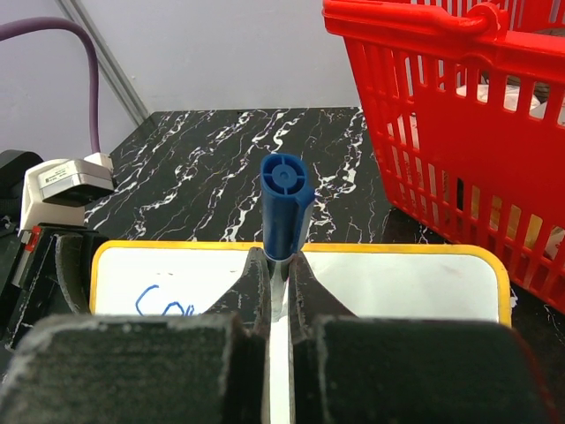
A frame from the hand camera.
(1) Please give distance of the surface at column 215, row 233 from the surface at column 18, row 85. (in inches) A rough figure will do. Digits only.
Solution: 18
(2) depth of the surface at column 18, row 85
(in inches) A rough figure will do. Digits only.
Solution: 24
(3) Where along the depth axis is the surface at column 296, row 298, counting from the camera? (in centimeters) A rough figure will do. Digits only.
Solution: 9
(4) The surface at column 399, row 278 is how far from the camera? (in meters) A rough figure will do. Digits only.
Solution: 0.21
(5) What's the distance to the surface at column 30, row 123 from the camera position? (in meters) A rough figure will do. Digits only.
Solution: 0.62
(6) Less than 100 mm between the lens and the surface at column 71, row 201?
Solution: no
